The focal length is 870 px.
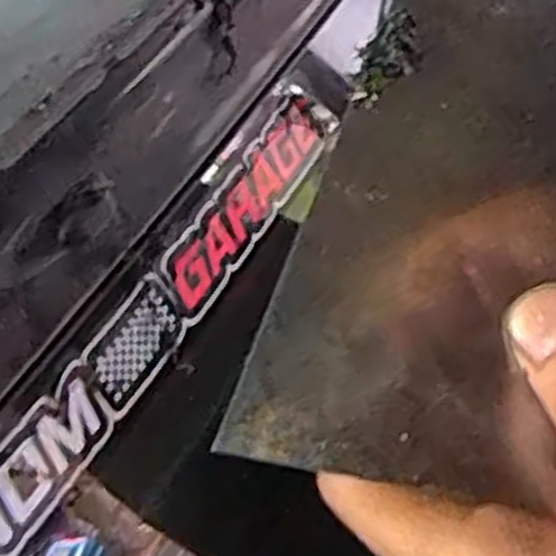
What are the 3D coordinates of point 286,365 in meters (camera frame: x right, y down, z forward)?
(0.002, 0.017, 0.163)

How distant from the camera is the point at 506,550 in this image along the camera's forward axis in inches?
5.67

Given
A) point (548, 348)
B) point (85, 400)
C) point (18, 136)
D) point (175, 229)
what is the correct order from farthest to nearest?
1. point (175, 229)
2. point (85, 400)
3. point (18, 136)
4. point (548, 348)

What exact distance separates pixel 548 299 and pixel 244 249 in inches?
8.45

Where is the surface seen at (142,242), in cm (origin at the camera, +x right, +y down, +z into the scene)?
(-5.0, -1.3, 32.0)

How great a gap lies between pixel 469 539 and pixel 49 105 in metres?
0.192

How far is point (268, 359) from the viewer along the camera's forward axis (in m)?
0.164

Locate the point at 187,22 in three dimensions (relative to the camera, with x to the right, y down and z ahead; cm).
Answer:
(-3.3, -9.3, 32.1)

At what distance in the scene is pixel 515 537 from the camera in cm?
14.6

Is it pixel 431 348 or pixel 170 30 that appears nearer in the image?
pixel 431 348

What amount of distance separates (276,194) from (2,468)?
0.171 m

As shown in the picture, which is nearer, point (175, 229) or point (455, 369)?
point (455, 369)

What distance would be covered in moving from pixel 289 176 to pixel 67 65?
5.13 inches

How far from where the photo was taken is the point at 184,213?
1.110 ft

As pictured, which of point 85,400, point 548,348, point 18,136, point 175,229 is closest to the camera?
point 548,348

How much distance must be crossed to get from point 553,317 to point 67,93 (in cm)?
18.1

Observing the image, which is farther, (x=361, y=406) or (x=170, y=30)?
(x=170, y=30)

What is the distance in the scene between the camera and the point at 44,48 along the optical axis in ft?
0.956

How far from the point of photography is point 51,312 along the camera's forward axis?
287 millimetres

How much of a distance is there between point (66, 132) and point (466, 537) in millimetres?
185

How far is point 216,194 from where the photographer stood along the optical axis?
1.157 ft

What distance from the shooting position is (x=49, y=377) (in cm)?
28.7

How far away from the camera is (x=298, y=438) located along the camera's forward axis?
0.527 ft
